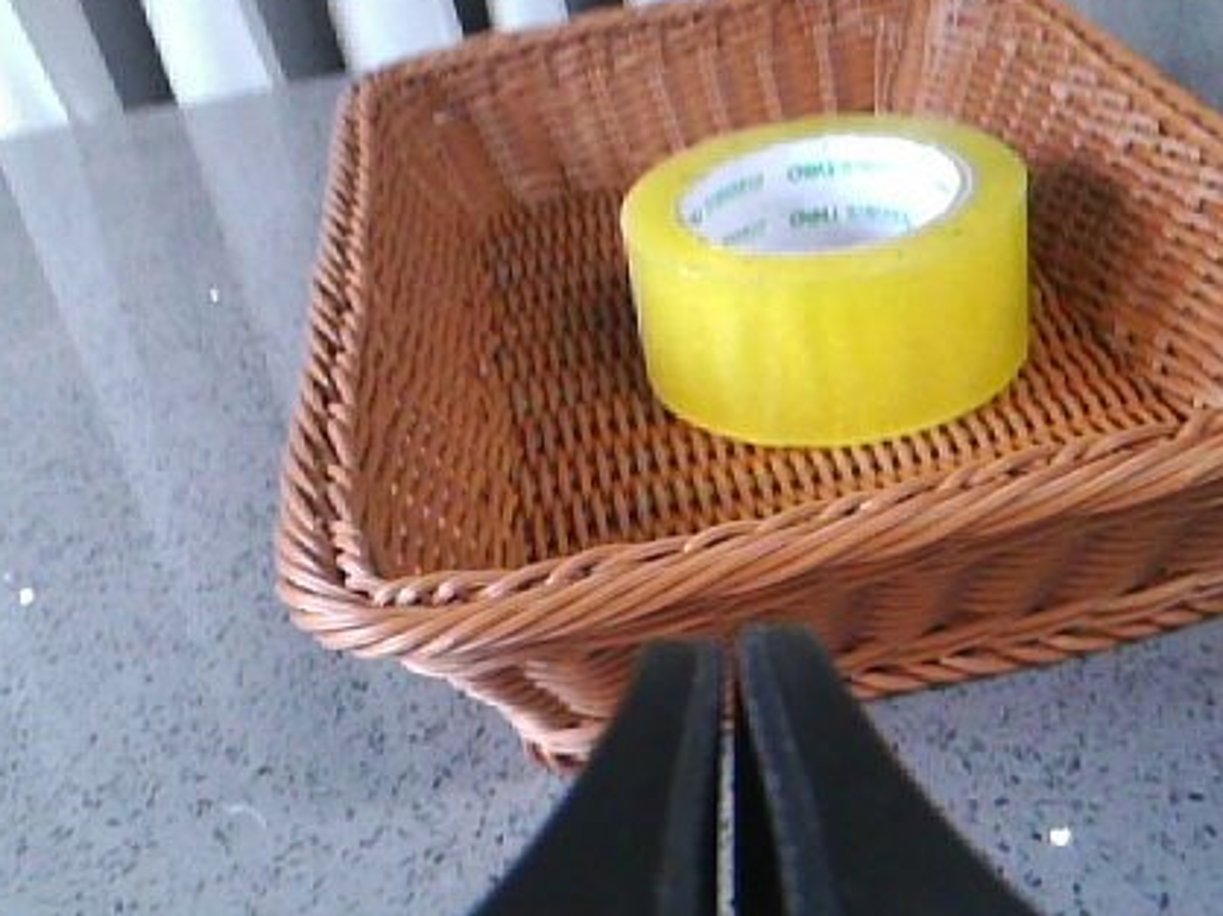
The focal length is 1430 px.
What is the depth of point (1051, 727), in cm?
29.1
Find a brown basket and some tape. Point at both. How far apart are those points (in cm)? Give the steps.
Brown basket: at (501, 513), depth ≈ 35.3 cm
Tape: at (826, 264), depth ≈ 34.8 cm
Gap across the image ≈ 10.0 cm
Depth gap = 35.3 - 34.8 = 0.5 cm
Total distance = √(gap across the image² + depth gap²) = √(10.0² + 0.5²) = 10.0 cm
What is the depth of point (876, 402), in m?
0.359
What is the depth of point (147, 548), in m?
0.388
